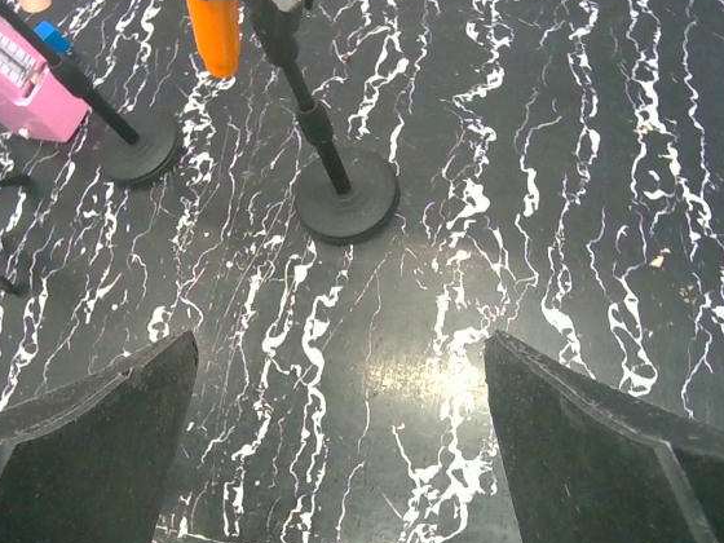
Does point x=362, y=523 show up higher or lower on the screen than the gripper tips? Point x=362, y=523 is lower in the camera image.
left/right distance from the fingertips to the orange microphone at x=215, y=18 It's 3.3 inches to the left.
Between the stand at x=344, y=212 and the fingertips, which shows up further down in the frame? In the frame, the fingertips appear further down.
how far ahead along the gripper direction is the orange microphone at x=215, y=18 10.5 inches.
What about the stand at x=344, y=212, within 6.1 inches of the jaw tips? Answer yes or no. no
